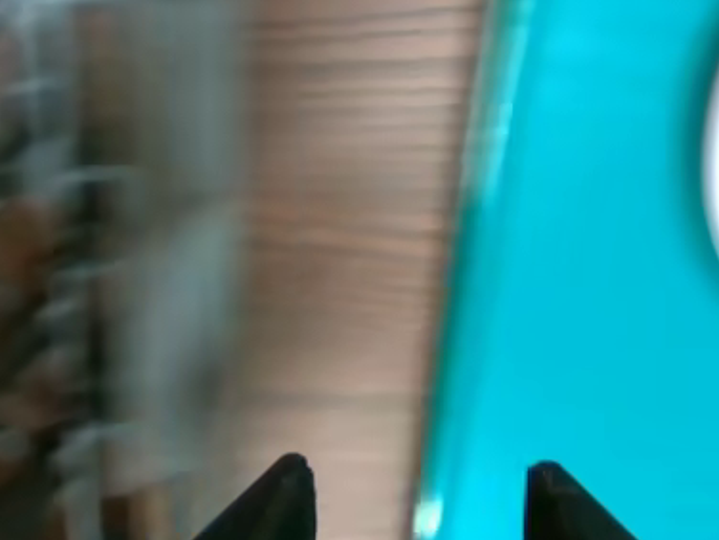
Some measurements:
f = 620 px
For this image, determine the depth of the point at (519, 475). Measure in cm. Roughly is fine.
The depth is 26 cm.
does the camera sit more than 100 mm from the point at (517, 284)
yes
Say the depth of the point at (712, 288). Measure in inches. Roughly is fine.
10 in, roughly.
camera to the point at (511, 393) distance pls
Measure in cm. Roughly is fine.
25 cm from the camera.
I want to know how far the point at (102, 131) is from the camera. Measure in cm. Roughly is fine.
Somewhere near 21 cm.
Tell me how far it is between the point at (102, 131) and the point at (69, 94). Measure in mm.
About 14 mm.
